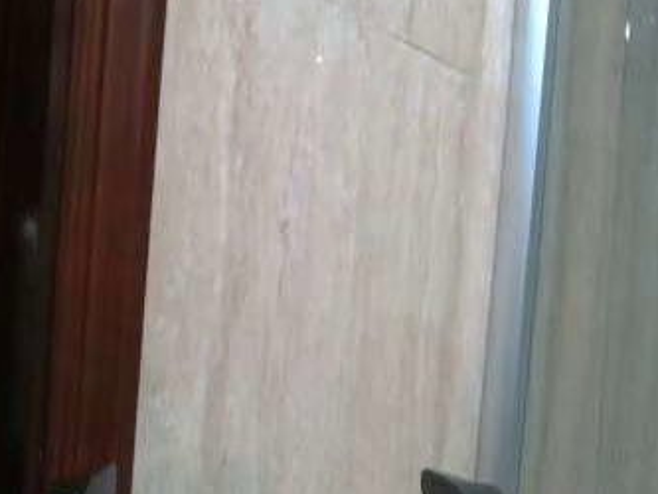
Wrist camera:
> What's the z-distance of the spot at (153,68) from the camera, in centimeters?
45.1 centimeters
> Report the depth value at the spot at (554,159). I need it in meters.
0.823 meters
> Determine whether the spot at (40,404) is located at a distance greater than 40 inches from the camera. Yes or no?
no
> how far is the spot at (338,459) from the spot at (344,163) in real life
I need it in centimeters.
21.8 centimeters
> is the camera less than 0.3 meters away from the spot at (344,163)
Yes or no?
no
